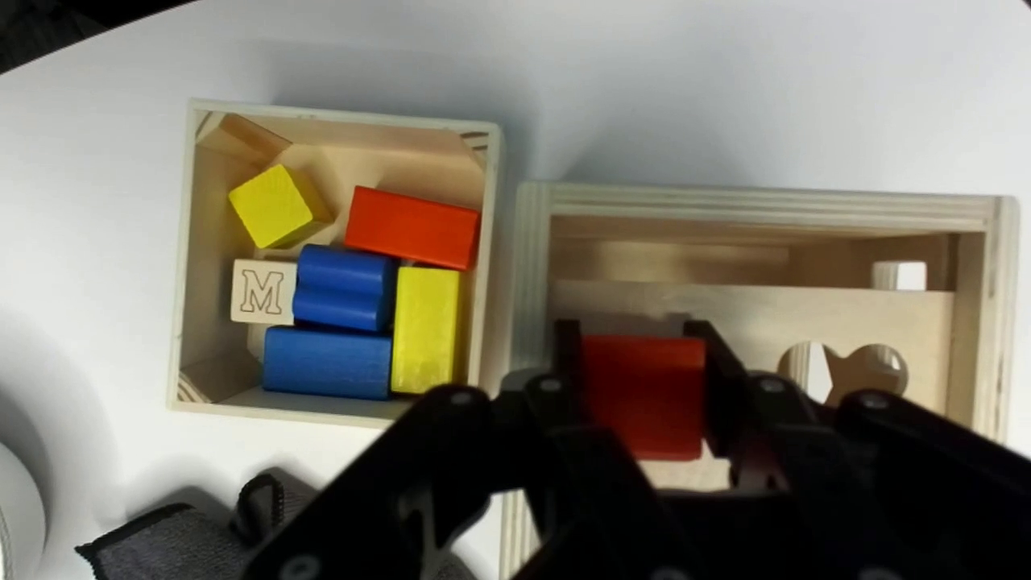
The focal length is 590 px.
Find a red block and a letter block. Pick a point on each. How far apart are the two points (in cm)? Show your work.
Red block: at (412, 227), depth ≈ 27.8 cm
Letter block: at (263, 292), depth ≈ 28.2 cm
Difference in the image plane ≈ 7.8 cm
Depth difference = 28.2 - 27.8 = 0.4 cm
Straight-line distance = √(difference in the image plane² + depth difference²) = √(7.8² + 0.4²) = 7.8 cm
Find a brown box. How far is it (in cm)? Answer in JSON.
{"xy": [337, 118], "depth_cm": 24.9}
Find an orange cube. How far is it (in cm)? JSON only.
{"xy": [643, 399], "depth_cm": 14.3}
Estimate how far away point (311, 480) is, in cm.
31.3
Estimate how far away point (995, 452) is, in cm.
10.4
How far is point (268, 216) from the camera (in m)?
0.281
